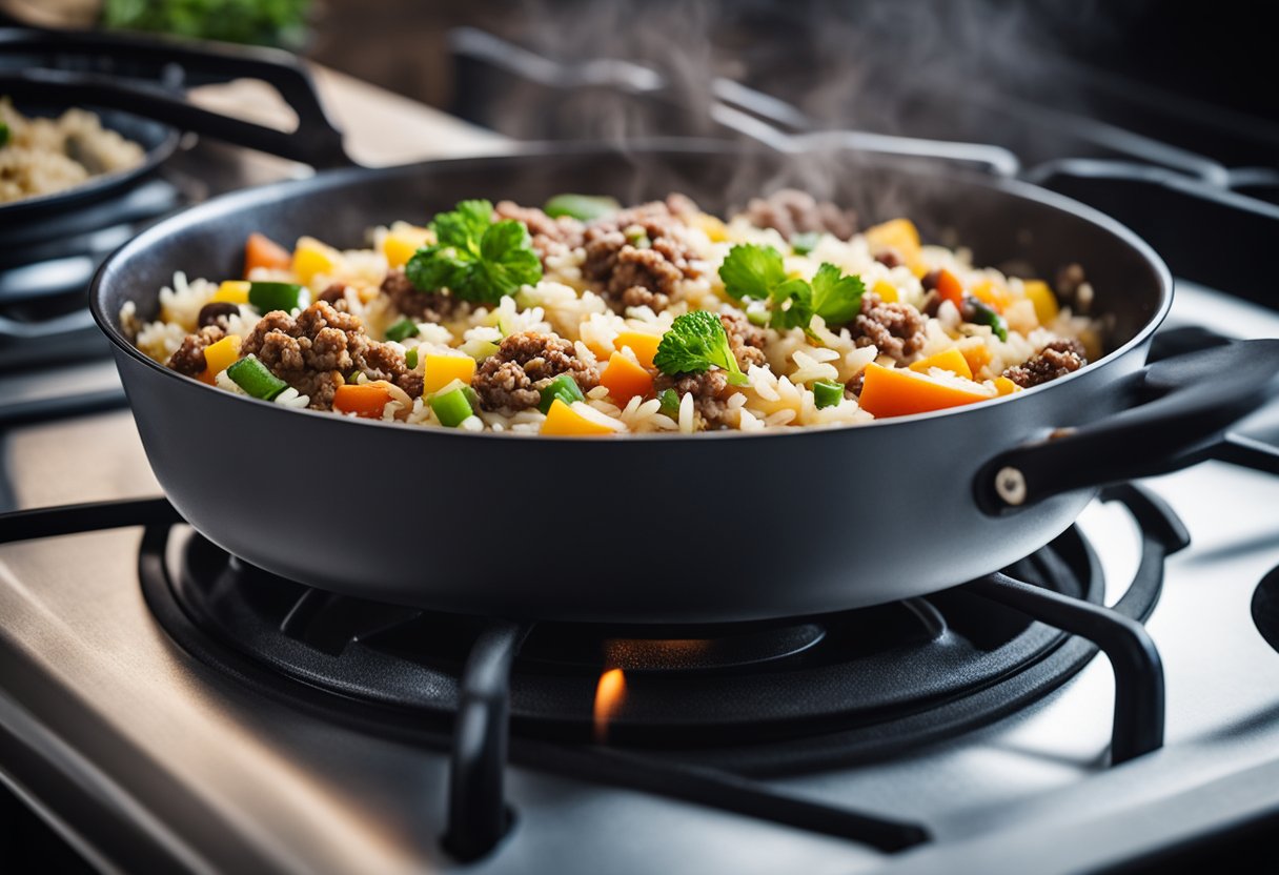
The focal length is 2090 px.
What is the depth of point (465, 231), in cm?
55.8
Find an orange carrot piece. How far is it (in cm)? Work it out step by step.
Pixel: (911, 393)
Opposite edges: (863, 389), (993, 397)
Apparent size = sqrt((993 - 863)^2 + (397 - 389)^2) = 130 px
Real size ≈ 3.1 cm
Depth = focal length * real size / apparent size = 2090 * 3.1 / 130 = 49.8 cm
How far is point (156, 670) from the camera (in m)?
0.477
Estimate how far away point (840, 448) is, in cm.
42.5
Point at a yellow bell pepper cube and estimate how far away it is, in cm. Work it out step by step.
Pixel: (573, 421)
Opposite edges: (546, 415), (615, 429)
Apparent size = sqrt((615 - 546)^2 + (429 - 415)^2) = 70 px
Real size ≈ 1.6 cm
Depth = focal length * real size / apparent size = 2090 * 1.6 / 70 = 47.8 cm
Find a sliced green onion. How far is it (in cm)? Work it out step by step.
Pixel: (581, 206)
Opposite edges: (544, 206), (621, 206)
Apparent size = 621 - 544 = 77 px
Real size ≈ 2.3 cm
Depth = focal length * real size / apparent size = 2090 * 2.3 / 77 = 62.4 cm
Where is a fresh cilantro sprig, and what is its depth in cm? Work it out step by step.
Pixel: (792, 291)
Opposite edges: (721, 266), (859, 308)
Apparent size = sqrt((859 - 721)^2 + (308 - 266)^2) = 144 px
Real size ≈ 3.7 cm
Depth = focal length * real size / apparent size = 2090 * 3.7 / 144 = 53.7 cm
